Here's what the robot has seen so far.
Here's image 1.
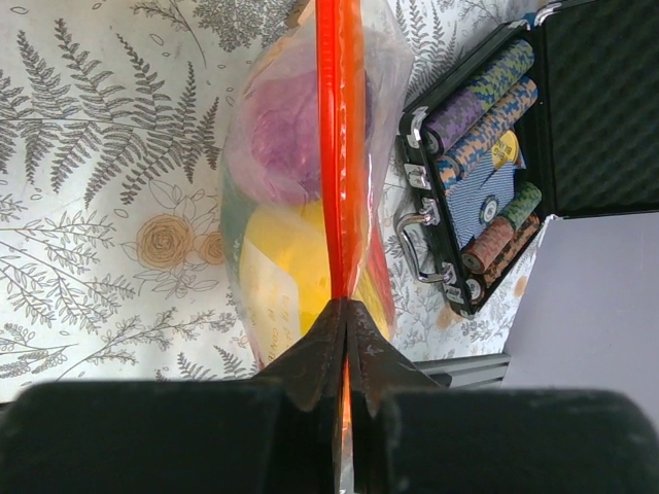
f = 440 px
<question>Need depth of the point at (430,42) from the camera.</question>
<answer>About 16.8 inches</answer>
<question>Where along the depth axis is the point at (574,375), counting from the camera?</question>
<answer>About 28.0 inches</answer>
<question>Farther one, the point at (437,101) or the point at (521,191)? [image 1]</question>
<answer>The point at (521,191)</answer>
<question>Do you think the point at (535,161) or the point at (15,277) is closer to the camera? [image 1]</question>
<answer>The point at (15,277)</answer>
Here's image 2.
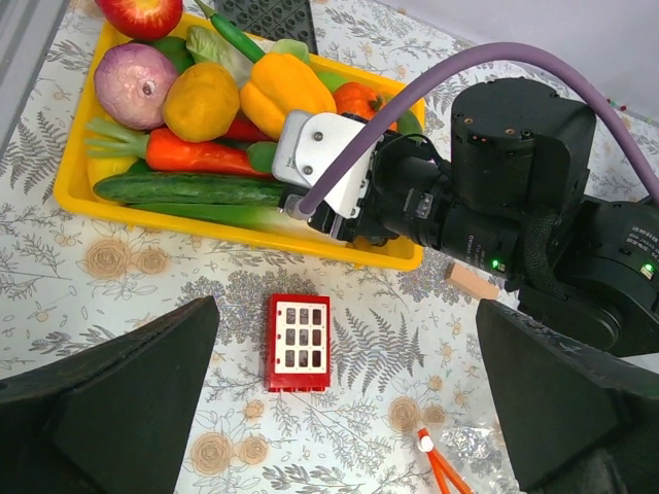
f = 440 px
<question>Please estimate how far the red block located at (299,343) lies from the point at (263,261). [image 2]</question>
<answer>About 4.1 inches</answer>
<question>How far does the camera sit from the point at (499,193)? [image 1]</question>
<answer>About 21.3 inches</answer>
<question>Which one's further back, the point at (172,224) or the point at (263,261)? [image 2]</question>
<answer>The point at (263,261)</answer>
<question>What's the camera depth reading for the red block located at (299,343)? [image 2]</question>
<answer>About 18.2 inches</answer>
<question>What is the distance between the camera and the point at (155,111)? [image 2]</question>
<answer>About 16.2 inches</answer>
